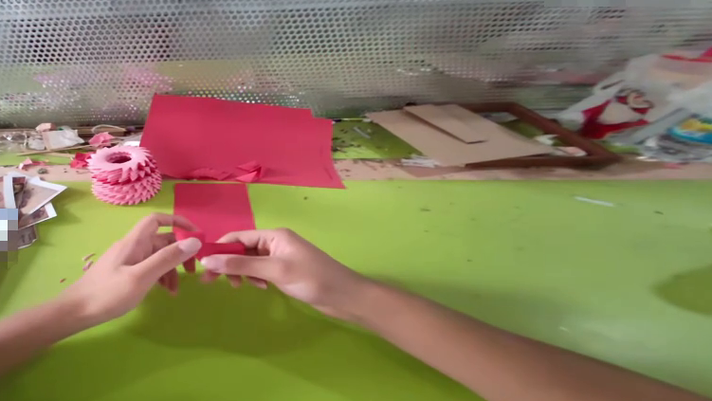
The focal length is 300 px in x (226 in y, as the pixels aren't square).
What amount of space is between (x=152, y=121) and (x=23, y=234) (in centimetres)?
32.3

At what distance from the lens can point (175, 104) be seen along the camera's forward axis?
47.1 centimetres

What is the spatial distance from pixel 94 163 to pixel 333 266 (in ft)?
1.008

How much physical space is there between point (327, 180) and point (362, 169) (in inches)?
3.32

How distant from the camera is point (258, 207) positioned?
416mm

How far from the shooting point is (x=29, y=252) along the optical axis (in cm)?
22.5

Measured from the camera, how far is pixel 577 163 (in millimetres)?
737

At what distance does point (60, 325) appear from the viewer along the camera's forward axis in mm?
153

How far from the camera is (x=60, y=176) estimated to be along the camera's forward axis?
0.331m

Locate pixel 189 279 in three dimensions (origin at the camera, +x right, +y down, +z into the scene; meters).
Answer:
(-0.137, 0.104, 0.262)

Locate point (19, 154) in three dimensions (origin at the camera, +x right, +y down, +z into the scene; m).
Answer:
(-0.533, -0.105, 0.329)

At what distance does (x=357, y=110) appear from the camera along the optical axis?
74.7 cm

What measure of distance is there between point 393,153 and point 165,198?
16.48 inches

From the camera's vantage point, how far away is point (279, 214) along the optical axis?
41.9 cm

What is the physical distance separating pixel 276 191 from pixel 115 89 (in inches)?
26.62

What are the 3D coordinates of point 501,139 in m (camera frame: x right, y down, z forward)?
(0.213, -0.139, 0.716)

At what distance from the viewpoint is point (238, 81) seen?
0.808 metres
